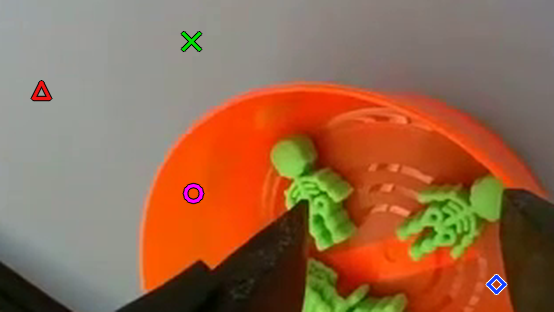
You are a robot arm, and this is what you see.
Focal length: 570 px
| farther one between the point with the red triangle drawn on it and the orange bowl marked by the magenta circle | point with the red triangle drawn on it |
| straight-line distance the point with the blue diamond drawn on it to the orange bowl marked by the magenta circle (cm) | 8.9 |
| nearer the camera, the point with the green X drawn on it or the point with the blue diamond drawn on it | point with the blue diamond drawn on it |
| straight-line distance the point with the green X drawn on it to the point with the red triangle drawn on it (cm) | 8.1 |
